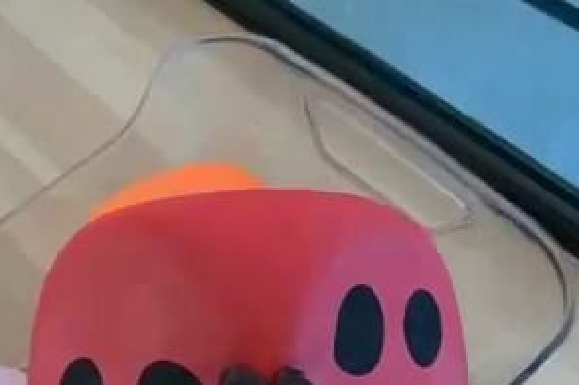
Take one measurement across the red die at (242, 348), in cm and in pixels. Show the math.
Real size ≈ 9.9 cm
Endpoints: (31, 375), (458, 322)
Size in the image = √((458 − 31)² + (375 − 322)²) = 430 px
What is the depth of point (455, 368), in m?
0.147
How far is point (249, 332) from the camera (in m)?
0.112
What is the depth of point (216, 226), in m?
0.119
